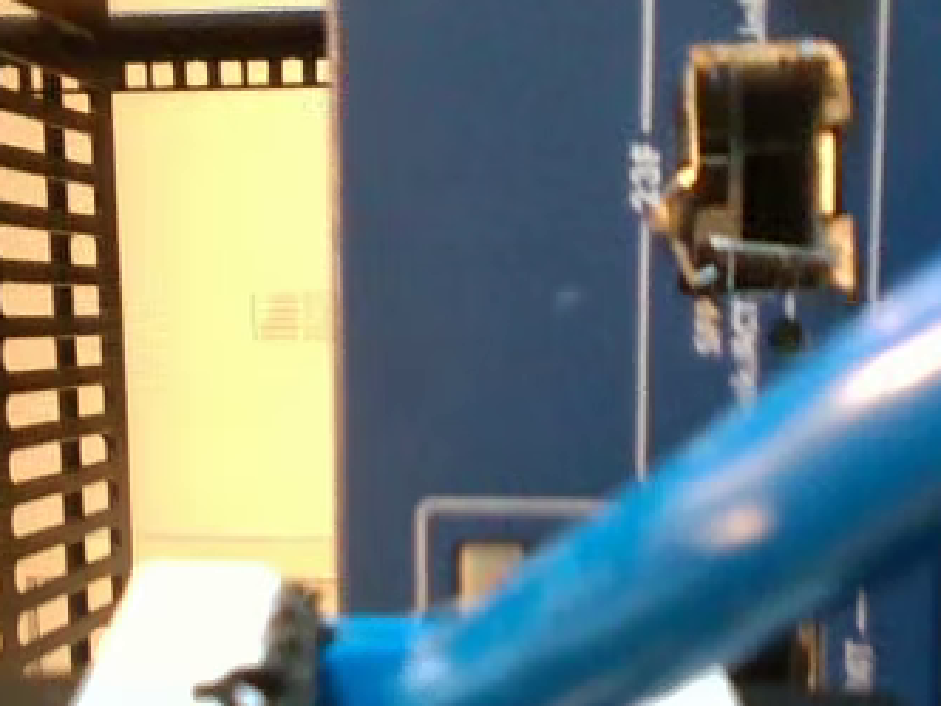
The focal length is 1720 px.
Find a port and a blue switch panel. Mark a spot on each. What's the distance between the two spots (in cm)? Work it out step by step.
Port: pixel (772, 143), depth ≈ 11.5 cm
Blue switch panel: pixel (525, 307), depth ≈ 12.0 cm
Offset in the image plane ≈ 1.9 cm
Depth offset = 12.0 - 11.5 = 0.5 cm
Total distance = √(offset in the image plane² + depth offset²) = √(1.9² + 0.5²) = 2.0 cm
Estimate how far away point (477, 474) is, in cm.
12.3
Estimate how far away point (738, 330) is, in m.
0.12
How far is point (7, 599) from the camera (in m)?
0.44
